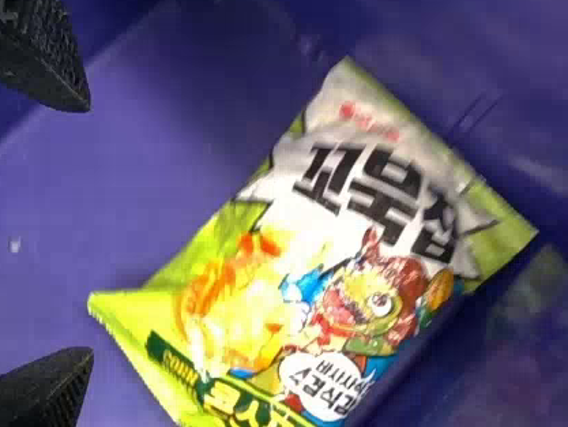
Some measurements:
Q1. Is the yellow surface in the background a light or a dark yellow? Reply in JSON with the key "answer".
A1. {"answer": "Neither, the background surface is bluish purple, not yellow."}

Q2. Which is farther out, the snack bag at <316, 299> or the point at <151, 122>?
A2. The point at <151, 122>.

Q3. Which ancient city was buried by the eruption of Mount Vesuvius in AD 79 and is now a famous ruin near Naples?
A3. Pompeii

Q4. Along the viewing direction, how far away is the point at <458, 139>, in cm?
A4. 34.2 cm.

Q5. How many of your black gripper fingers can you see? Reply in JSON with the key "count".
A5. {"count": 2}

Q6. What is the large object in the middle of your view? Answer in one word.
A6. Bag

